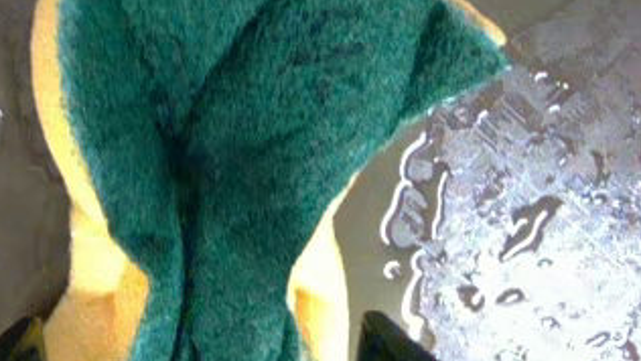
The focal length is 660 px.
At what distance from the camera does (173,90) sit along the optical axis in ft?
0.342

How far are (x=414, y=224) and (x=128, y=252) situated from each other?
70mm

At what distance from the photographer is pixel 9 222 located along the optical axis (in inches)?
5.15

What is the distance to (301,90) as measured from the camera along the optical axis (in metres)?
0.106

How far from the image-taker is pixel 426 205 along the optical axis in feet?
0.494

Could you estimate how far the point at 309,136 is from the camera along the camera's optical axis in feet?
0.354

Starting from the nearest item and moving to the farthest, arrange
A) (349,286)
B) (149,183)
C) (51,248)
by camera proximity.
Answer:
(149,183) < (51,248) < (349,286)

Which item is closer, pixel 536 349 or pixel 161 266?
pixel 161 266

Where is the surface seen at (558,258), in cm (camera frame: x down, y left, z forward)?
(1.7, -5.3, 16.4)

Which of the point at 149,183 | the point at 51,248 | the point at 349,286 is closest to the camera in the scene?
the point at 149,183

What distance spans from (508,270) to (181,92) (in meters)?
0.093

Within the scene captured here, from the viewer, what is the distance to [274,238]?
0.358ft

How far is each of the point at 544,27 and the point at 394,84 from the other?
0.147 feet

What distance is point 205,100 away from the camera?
10.5 centimetres

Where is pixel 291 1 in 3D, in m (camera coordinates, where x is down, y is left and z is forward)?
(-0.029, 0.005, 0.103)

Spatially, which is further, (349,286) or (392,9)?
(349,286)

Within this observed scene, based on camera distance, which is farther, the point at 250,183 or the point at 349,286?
the point at 349,286

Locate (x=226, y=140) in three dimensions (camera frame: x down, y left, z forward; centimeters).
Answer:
(-0.6, 1.6, 10.7)

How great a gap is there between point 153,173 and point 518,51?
0.079m

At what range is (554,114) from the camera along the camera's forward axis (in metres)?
0.147

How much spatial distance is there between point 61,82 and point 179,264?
3.5 centimetres

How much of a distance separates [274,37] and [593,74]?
7.5 centimetres

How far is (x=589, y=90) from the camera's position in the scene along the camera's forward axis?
0.481 ft
